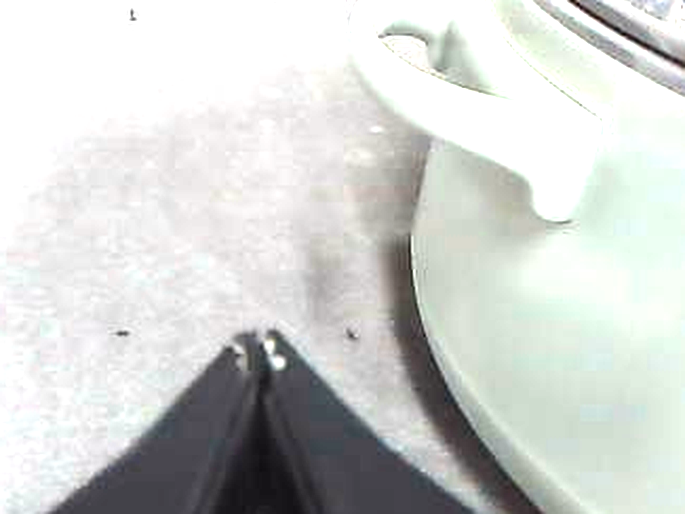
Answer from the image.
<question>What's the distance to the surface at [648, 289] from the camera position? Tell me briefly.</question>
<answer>Looks like 19.4 cm.</answer>
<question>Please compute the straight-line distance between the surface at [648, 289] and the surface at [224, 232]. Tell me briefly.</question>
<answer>Just about 19.1 cm.</answer>
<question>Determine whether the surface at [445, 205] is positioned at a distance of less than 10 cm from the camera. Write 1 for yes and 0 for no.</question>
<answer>0</answer>
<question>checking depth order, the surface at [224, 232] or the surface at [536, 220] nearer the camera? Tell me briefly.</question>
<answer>The surface at [536, 220] is nearer.</answer>
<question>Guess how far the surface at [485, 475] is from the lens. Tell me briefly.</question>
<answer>Roughly 27.8 cm from the viewpoint.</answer>
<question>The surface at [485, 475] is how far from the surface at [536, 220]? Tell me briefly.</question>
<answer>Close to 9.6 cm.</answer>
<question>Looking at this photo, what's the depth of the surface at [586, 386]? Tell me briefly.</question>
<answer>Around 21.5 cm.</answer>
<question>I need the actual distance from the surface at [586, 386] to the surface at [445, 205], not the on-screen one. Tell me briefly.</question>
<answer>6.6 cm or so.</answer>
